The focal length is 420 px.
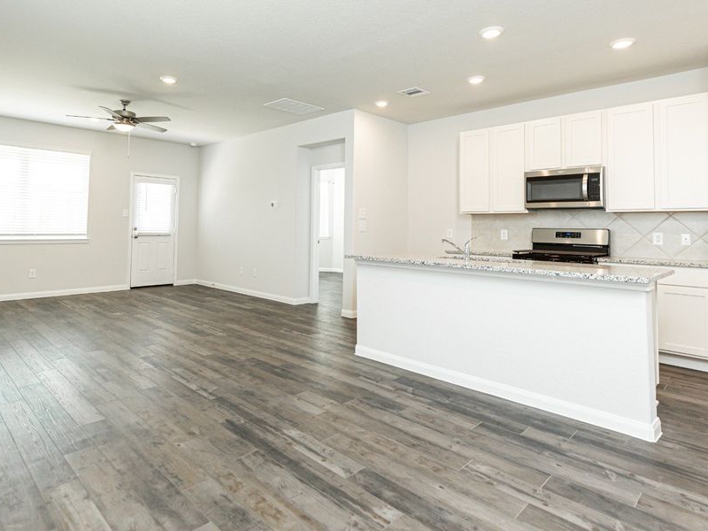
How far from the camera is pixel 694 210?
158 inches

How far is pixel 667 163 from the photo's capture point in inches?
159

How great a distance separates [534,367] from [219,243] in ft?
20.4

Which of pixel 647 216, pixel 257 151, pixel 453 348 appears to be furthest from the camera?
pixel 257 151

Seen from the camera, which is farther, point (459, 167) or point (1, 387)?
point (459, 167)

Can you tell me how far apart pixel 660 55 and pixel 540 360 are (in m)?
3.06

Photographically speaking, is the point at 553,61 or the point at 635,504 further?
the point at 553,61

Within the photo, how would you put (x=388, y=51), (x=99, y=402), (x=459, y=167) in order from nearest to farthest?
(x=99, y=402)
(x=388, y=51)
(x=459, y=167)

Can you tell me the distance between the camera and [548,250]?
4946 mm

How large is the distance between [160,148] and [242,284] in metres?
3.00

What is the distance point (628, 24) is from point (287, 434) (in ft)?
12.5

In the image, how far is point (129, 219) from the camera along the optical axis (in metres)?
7.18

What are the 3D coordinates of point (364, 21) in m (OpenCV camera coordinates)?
(0.06, -1.85, 3.23)

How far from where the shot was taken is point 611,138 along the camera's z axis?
4.33 metres

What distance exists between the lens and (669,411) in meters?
2.90

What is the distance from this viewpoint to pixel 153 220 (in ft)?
24.8

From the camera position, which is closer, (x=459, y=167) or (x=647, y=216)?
(x=647, y=216)

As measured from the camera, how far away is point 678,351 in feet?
12.9

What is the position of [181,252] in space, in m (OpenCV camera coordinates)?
(-3.40, -0.25, 8.00)

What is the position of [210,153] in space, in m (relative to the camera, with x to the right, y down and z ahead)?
(-2.79, -2.16, 7.90)

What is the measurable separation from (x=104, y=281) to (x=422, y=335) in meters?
6.02

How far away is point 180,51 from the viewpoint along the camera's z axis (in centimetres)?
366

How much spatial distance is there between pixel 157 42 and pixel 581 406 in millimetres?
4163
